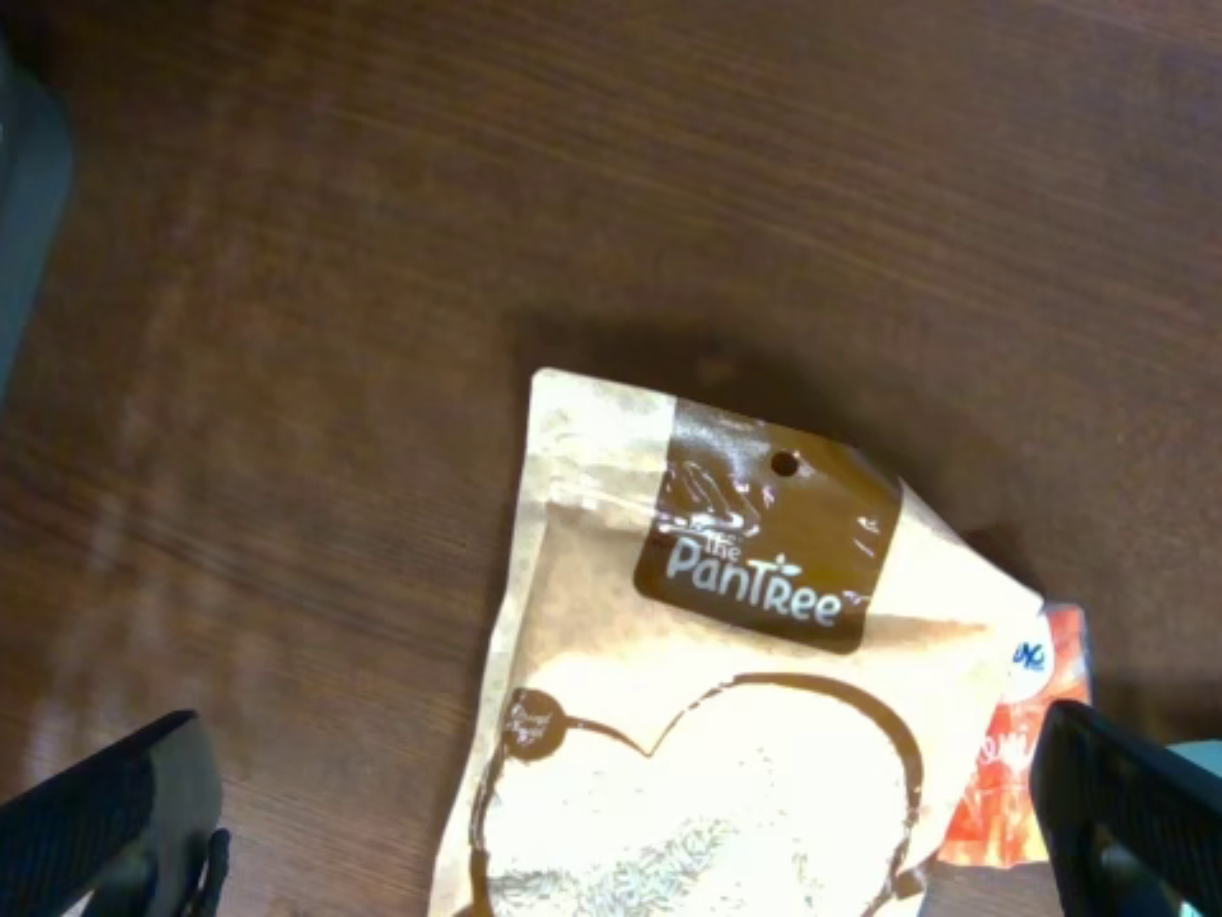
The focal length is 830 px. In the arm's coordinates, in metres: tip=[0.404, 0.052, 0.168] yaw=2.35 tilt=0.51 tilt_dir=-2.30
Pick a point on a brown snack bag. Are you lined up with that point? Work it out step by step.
Brown snack bag: pixel (757, 627)
Spot straight below the gripper: (645, 599)
Offset right in the image ~ 0.033 m
Offset up in the image ~ -0.008 m
Image right, in the arm's axes = (cos(yaw), sin(yaw)) = (cos(2.35), sin(2.35)) = (-0.703, 0.711)
Image up, in the arm's axes = (-sin(yaw), cos(yaw)) = (-0.711, -0.703)
Move = offset right * image right + offset up * image up = 0.033 * (-0.703, 0.711) + (-0.008) * (-0.711, -0.703) = (-0.018, 0.029) m
Goal = tip + move = (0.404, 0.052) + (-0.018, 0.029) = (0.386, 0.081) m
Distance to move = sqrt((-0.018)**2 + 0.029**2) = 0.034 m
Lined up (within 0.02 m)? 0.034 >= 0.02, so no
